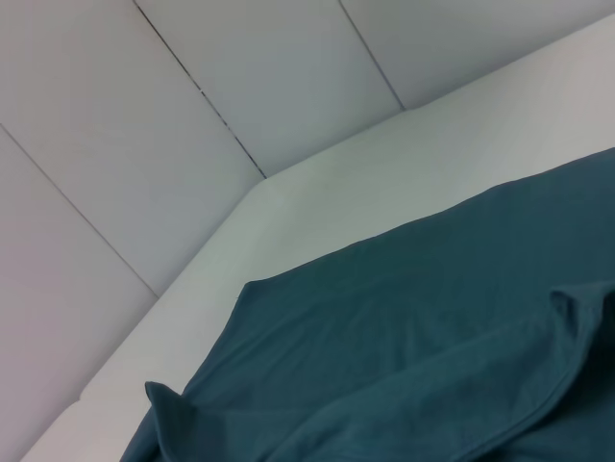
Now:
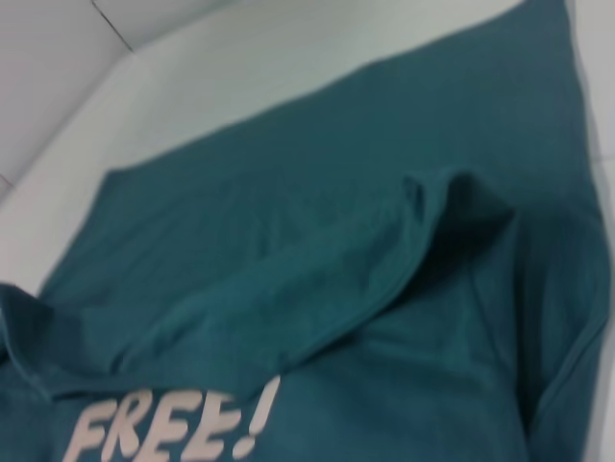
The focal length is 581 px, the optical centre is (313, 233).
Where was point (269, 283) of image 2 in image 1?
[410, 393]
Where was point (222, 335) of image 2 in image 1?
[365, 443]
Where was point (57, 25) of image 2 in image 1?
[205, 157]
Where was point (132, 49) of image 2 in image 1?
[266, 176]
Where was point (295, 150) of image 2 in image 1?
[428, 266]
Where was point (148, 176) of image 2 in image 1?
[284, 288]
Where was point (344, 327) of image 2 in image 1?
[493, 441]
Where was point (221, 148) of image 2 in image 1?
[353, 264]
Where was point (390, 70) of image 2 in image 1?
[521, 193]
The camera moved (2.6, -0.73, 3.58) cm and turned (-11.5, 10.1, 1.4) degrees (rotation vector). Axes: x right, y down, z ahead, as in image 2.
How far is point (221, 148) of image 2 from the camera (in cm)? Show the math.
Match in image 1: (353, 264)
Lens distortion: small
Without the rotation = (353, 264) rotated by (11.5, -10.1, -1.4) degrees = (249, 147)
Shift in x = 249 - 221 = 28 px
Pixels from centre = 249 - 313 = -64 px
Depth = (focal length * move right - pixels from centre * move ahead) / shift = (581 * 2.6 - (-64) * 3.58) / 28 = (1510.6 - (-229.12)) / 28 = 1739.72 / 28 = 62.1 cm
